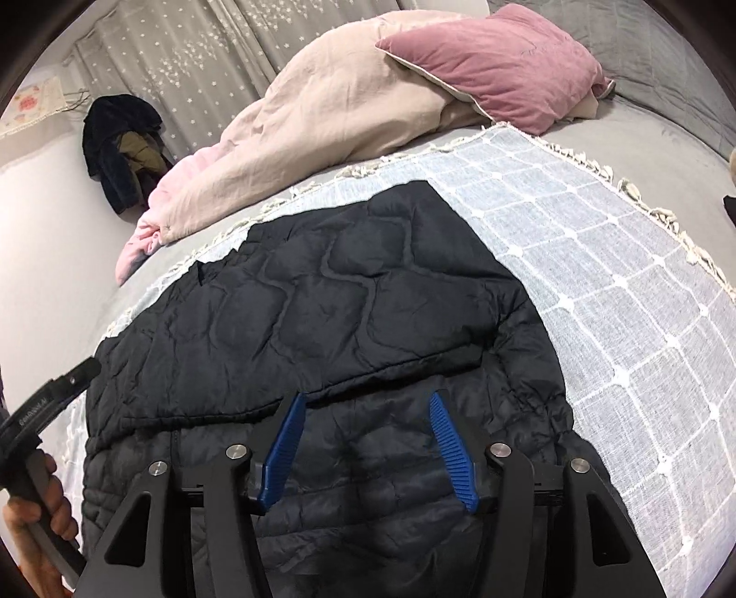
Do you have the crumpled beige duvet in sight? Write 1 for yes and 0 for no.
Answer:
1
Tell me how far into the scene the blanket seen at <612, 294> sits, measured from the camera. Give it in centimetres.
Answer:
16.7 centimeters
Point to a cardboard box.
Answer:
The camera can't see the cardboard box from here.
